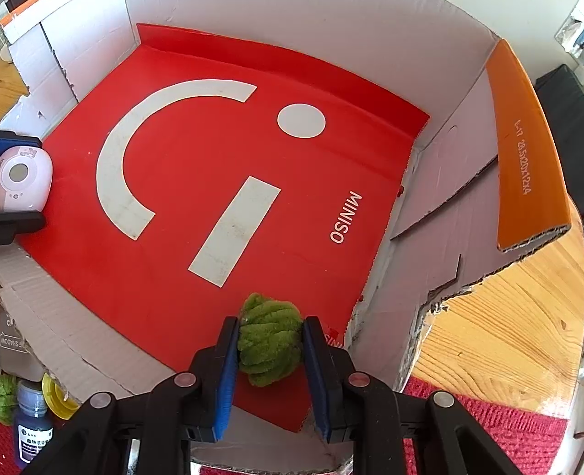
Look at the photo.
Is the point at <236, 273> out past 6 cm from the camera? (yes/no)
Yes
Is the point at <170, 261> out past 7 cm from the camera? (yes/no)
Yes
Is the point at <62, 66> out past 6 cm from the camera? (yes/no)
Yes
Is the point at <188, 307> out past 20 cm from the camera? (yes/no)
No
